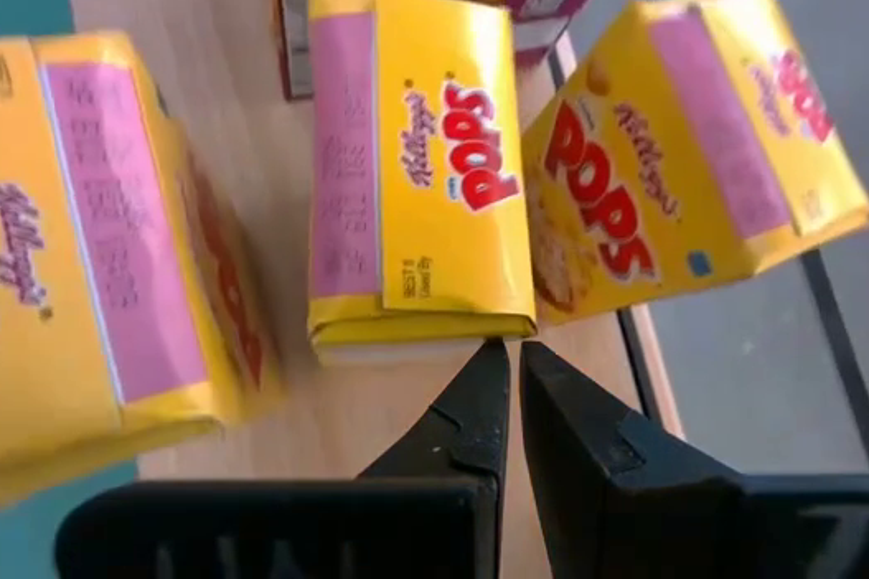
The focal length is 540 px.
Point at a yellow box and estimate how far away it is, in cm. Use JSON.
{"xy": [101, 281], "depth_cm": 8.0}
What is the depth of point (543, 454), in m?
0.083
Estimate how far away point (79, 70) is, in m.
0.085
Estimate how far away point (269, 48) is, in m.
0.223
